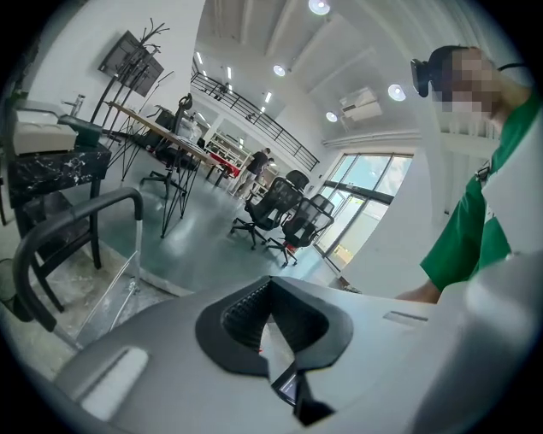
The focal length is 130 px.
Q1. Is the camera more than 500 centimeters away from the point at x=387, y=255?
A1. no

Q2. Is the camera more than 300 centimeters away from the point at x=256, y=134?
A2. yes

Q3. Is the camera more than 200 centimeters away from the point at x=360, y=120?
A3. yes

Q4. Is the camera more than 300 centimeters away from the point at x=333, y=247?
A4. yes

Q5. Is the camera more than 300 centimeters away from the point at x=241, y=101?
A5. yes

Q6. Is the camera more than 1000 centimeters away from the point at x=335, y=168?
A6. no

